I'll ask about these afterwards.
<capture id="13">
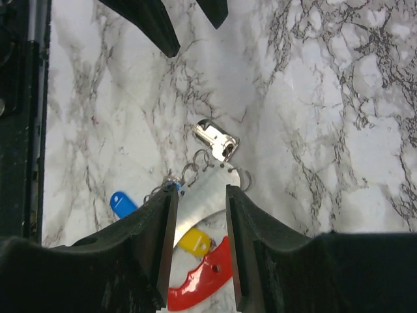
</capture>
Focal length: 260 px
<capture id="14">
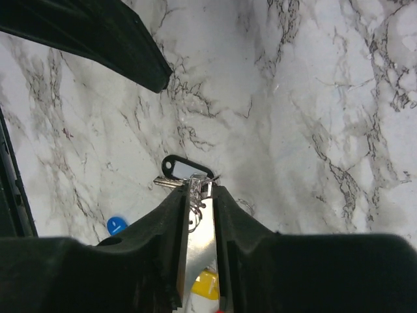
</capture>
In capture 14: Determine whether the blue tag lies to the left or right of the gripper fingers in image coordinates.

left

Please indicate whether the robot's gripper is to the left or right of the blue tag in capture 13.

right

